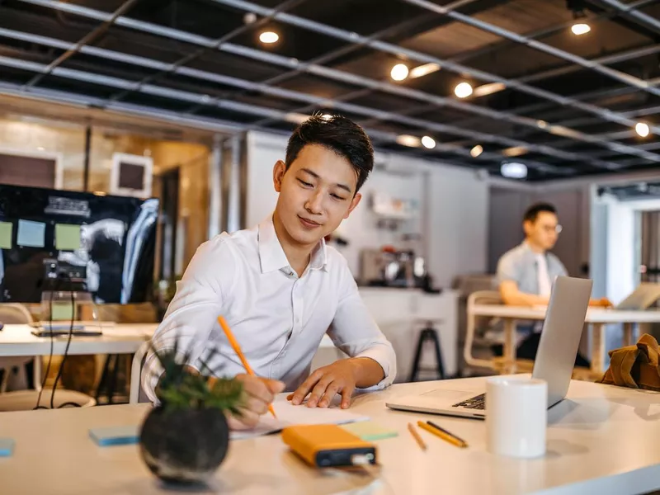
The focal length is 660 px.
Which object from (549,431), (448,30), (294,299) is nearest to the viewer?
(549,431)

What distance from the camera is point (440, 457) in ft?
3.08

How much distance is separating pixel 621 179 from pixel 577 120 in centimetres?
308

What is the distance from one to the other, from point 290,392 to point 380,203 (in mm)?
7162

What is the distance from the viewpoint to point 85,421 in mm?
1076

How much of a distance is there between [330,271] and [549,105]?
5263 mm

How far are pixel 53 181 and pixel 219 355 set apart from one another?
5636 millimetres

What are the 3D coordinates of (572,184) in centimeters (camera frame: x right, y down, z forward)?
(371, -96, 1014)

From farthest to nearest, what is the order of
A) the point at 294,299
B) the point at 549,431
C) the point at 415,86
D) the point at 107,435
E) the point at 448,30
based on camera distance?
the point at 415,86
the point at 448,30
the point at 294,299
the point at 549,431
the point at 107,435

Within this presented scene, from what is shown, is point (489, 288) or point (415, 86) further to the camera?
point (489, 288)

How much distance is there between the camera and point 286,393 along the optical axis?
143 centimetres

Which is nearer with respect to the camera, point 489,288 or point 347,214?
point 347,214

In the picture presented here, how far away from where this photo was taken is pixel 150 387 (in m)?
1.30

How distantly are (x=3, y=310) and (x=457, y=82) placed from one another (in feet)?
13.8

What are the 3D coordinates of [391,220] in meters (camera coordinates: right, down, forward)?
(0.82, -0.36, 8.89)

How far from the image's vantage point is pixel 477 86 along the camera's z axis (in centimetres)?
596

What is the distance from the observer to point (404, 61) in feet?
17.5

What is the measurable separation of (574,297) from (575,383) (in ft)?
1.90

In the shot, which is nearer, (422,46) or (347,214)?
(347,214)

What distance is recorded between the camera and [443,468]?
885mm

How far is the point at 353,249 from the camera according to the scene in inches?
332

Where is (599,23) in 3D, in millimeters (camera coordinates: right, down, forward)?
(1841, -1531, 4535)

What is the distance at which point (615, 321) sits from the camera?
3576 millimetres
